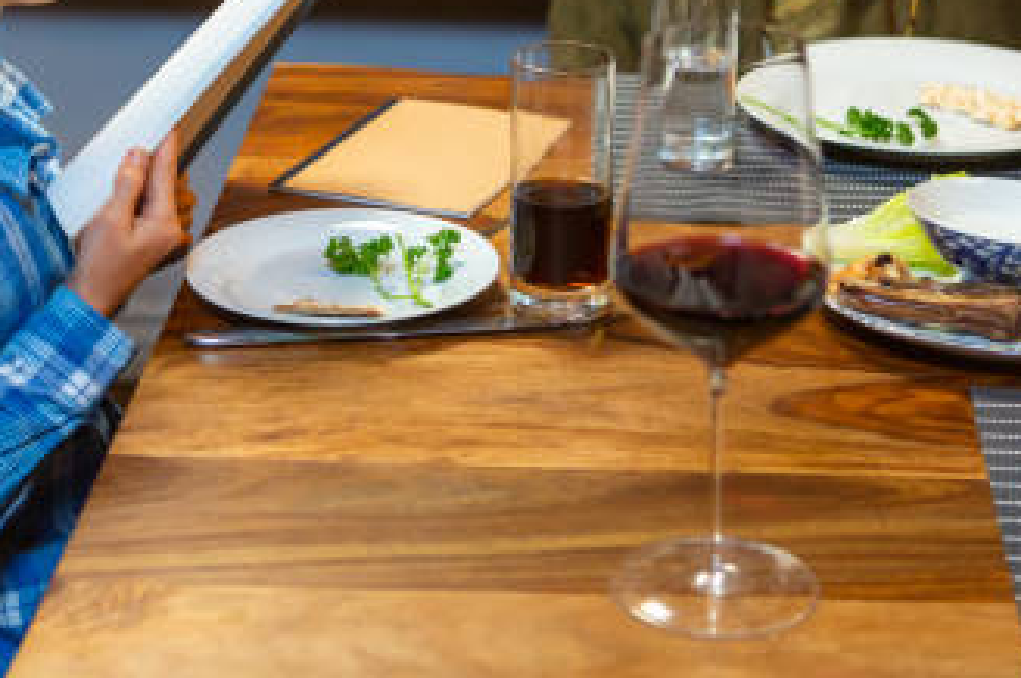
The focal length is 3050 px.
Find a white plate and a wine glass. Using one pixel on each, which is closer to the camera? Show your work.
White plate: at (935, 63), depth ≈ 192.7 cm
Wine glass: at (717, 312), depth ≈ 127.5 cm
Depths: 127.5 < 192.7
Closer: wine glass
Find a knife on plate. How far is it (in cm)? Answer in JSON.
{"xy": [381, 331], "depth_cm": 155.0}
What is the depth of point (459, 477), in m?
1.410
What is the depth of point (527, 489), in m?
1.399
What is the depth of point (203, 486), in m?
1.407
